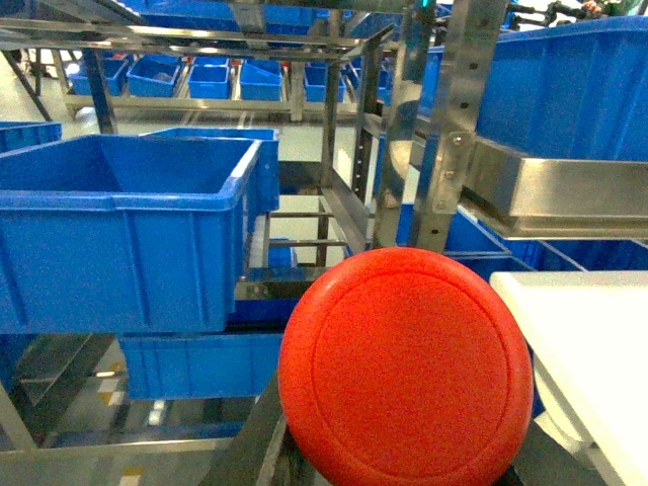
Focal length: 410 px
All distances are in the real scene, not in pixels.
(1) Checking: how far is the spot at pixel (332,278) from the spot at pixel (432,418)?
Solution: Straight line: 2.7 centimeters.
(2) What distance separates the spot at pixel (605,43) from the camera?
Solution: That's 44.7 centimeters.
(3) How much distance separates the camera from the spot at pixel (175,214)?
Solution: Somewhere near 41.9 centimeters.
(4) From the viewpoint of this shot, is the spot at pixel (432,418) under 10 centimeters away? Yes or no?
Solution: Yes.
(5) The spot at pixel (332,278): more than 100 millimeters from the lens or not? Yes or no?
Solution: No.
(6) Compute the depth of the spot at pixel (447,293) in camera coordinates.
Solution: About 6.5 centimeters from the camera.
